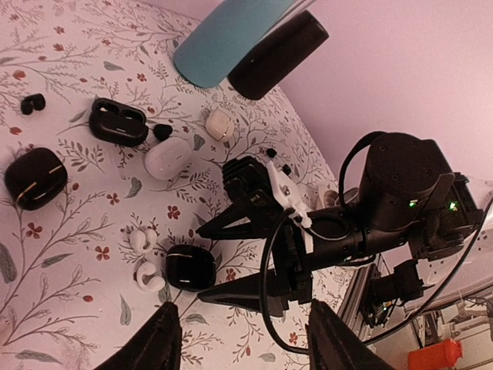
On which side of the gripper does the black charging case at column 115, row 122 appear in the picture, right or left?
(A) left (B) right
(A)
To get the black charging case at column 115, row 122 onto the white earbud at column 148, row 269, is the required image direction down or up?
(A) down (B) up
(A)
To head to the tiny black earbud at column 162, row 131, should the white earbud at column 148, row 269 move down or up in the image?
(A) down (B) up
(B)
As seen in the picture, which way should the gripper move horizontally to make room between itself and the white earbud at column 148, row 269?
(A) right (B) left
(A)
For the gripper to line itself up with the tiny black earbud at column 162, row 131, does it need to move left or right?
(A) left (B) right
(A)
